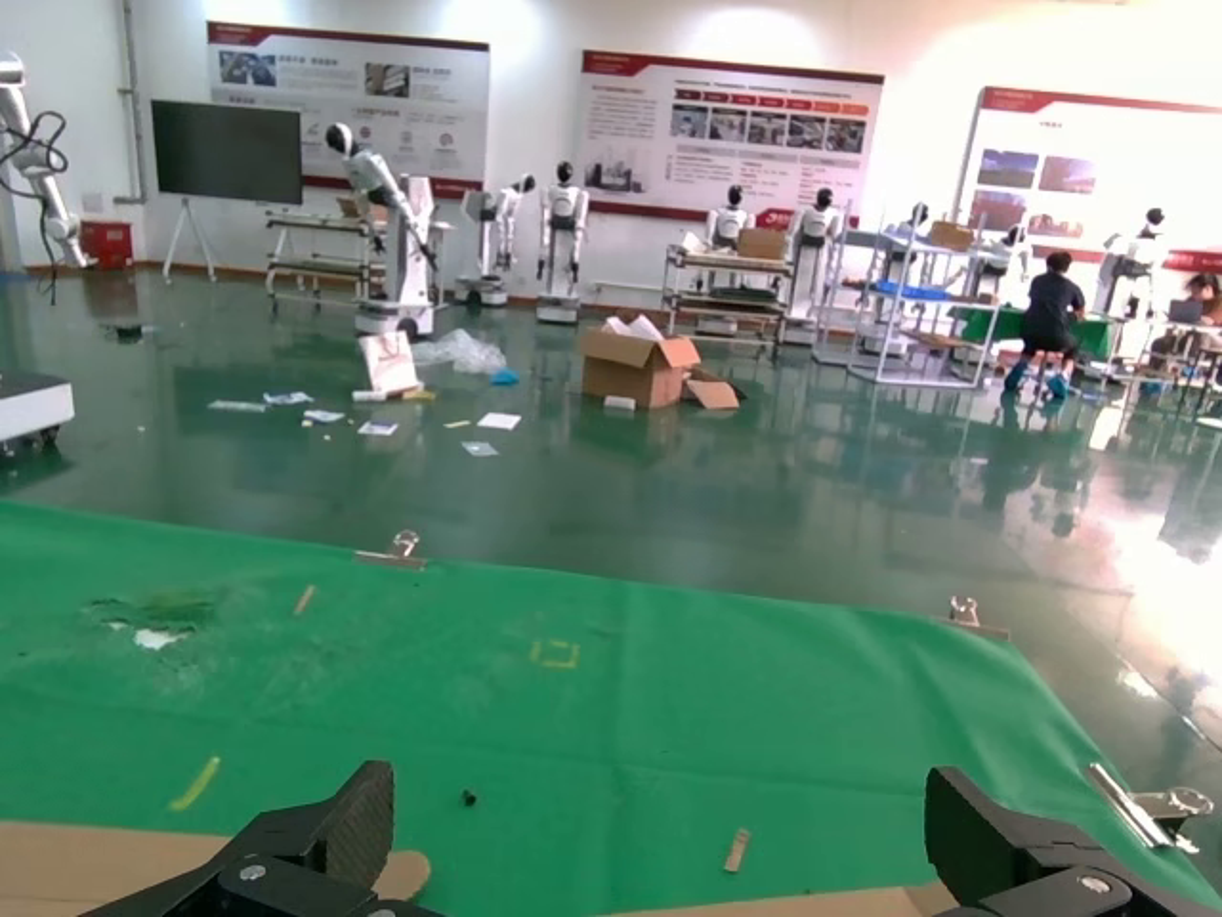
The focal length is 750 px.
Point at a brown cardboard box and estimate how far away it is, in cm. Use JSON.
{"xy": [631, 367], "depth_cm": 422.1}
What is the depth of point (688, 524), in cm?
312.3
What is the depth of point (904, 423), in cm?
493.6
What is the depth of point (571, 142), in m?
6.50
